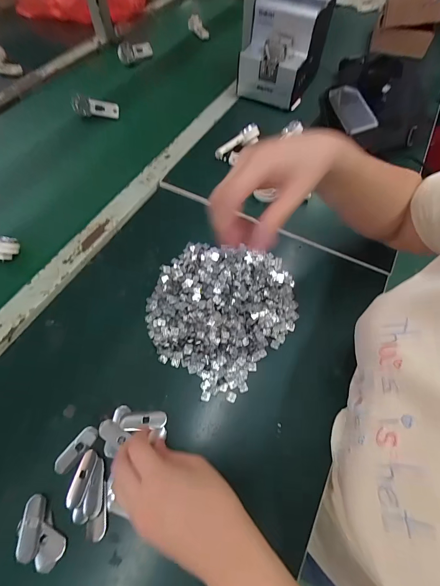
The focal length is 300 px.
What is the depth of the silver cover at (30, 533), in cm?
28.6
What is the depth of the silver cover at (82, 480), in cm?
30.5
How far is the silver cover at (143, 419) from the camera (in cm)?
33.6
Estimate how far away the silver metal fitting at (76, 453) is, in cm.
31.9
